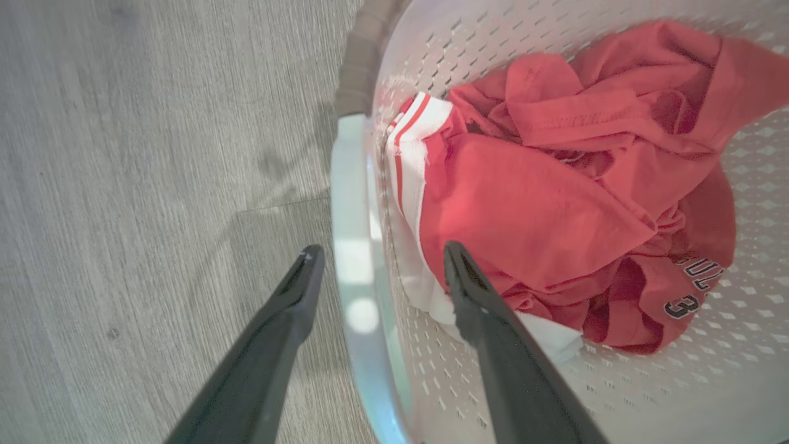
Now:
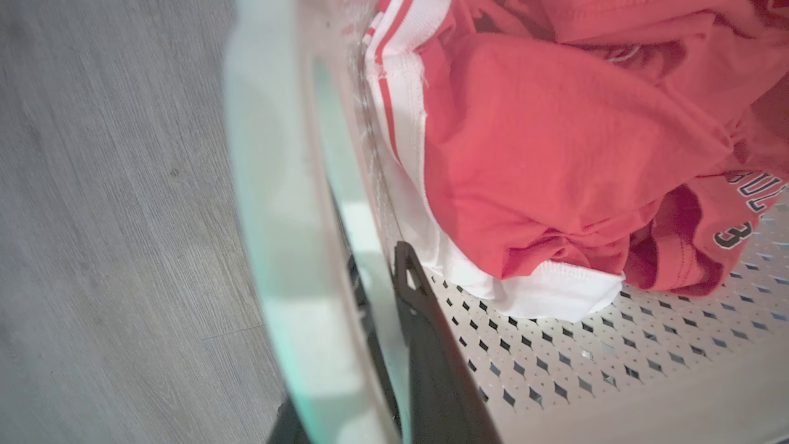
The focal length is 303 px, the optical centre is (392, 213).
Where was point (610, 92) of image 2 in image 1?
moved
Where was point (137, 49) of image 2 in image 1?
[74, 159]
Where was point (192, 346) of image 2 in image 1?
out of view
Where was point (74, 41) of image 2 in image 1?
out of view
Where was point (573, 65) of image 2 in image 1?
moved
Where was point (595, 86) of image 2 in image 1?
moved
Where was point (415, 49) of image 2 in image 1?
moved
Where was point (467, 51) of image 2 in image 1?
moved
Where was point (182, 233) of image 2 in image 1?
[118, 416]
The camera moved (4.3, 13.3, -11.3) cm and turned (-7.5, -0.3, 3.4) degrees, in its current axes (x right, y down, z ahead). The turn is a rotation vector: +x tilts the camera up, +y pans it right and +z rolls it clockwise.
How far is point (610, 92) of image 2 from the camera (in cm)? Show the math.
In image 1: it moved, so can't triangulate
Estimated depth ≈ 12.1 cm
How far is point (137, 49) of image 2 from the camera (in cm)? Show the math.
In image 1: (74, 159)
Lens distortion: too large to triangulate
Estimated depth ≈ 33.5 cm
